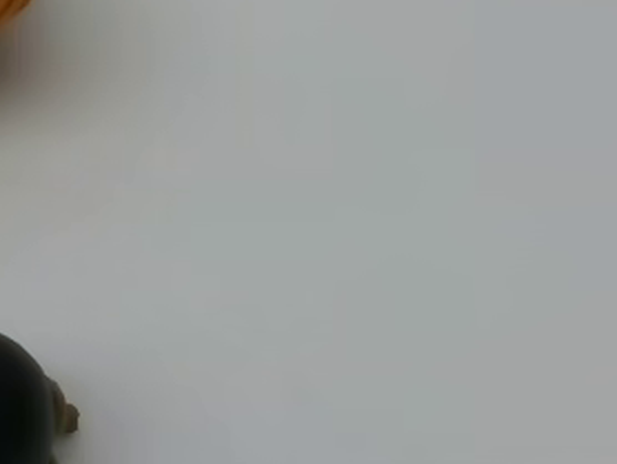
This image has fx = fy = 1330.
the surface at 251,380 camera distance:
46.1 cm
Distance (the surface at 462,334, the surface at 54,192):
16.5 cm
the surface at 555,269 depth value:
50.8 cm
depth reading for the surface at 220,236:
50.6 cm
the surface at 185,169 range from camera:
52.8 cm
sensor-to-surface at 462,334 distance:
48.3 cm
